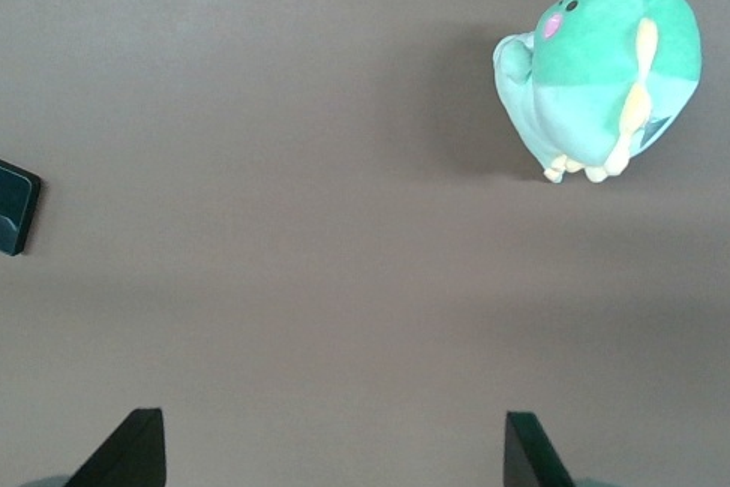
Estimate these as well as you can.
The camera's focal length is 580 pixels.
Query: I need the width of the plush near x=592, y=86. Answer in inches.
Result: 4.2 in
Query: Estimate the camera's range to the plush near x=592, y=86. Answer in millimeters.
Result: 356 mm
